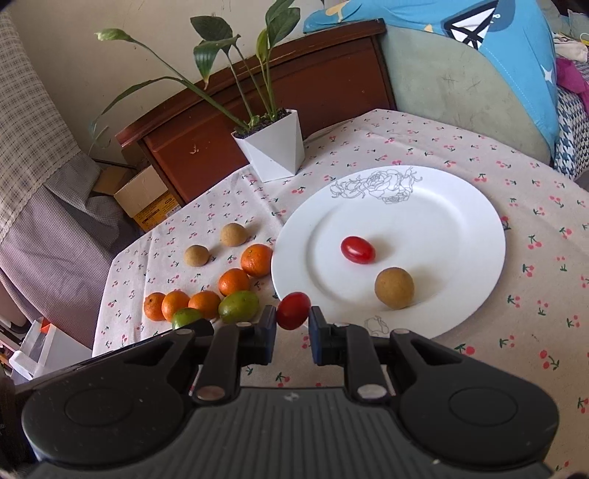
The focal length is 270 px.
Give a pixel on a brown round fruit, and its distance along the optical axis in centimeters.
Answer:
[395,287], 16.5 centimeters

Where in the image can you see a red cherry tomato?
[292,309]

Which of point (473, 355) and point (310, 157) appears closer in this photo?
point (473, 355)

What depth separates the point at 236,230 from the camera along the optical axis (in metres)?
0.296

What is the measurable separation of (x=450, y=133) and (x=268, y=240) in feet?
0.927

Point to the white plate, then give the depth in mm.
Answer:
(461, 216), 205 mm

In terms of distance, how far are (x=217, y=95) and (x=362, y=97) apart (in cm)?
25.9

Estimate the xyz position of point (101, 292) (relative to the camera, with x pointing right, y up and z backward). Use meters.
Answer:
(-0.415, -0.099, -0.493)

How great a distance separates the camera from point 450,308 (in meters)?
0.151

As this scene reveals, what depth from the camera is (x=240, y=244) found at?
1.000ft

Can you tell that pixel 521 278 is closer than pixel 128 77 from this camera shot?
Yes

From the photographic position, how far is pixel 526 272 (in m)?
0.149

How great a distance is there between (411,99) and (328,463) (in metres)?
0.540

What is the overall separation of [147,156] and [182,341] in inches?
15.80

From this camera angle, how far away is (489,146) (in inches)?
9.99

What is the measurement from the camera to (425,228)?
0.215m

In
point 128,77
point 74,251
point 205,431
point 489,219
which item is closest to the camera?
point 205,431

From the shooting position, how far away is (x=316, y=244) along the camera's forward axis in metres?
0.253

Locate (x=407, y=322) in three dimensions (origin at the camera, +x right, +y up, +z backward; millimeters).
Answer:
(74, -48, -159)

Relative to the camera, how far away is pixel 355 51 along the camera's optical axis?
0.378m
